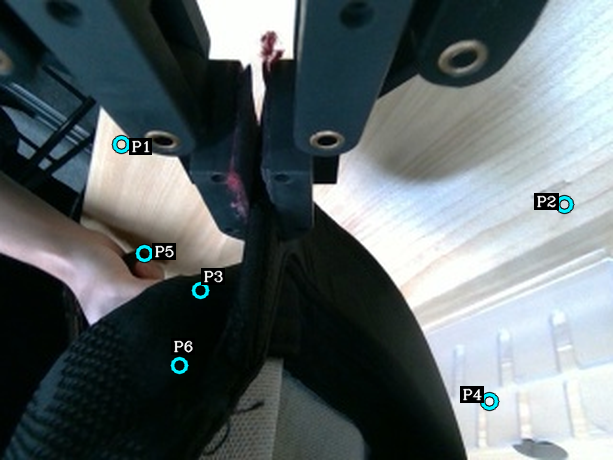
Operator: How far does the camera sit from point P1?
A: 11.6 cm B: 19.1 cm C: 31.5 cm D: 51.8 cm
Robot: C
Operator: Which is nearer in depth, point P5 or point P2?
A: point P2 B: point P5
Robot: A
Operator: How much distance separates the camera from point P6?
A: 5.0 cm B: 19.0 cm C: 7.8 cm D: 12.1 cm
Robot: C
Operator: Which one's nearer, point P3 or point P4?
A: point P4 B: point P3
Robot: B
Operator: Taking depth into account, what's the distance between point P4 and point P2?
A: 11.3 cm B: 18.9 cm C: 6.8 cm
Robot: B
